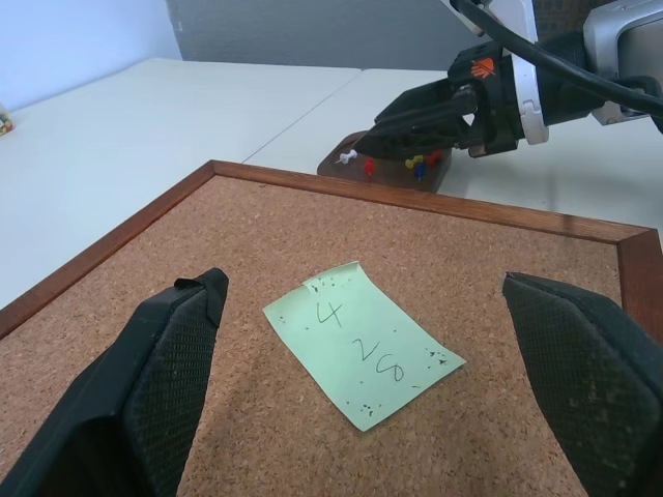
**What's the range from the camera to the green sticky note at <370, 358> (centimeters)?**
16.3 cm

